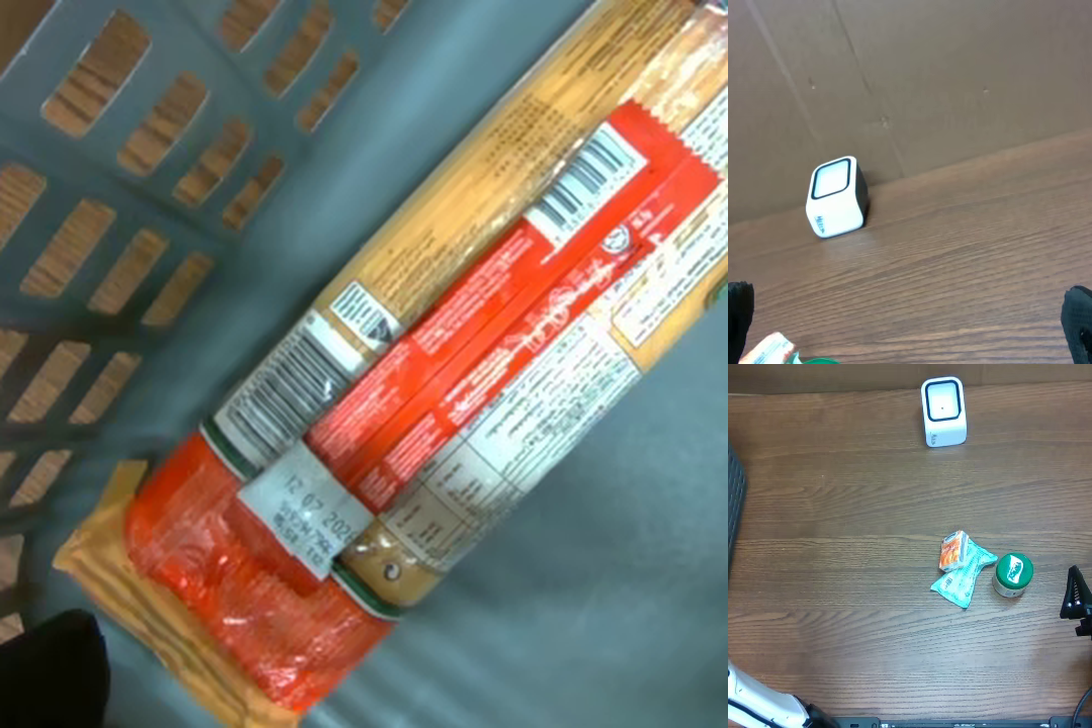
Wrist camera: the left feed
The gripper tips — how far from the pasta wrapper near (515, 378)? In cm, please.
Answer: 10.4 cm
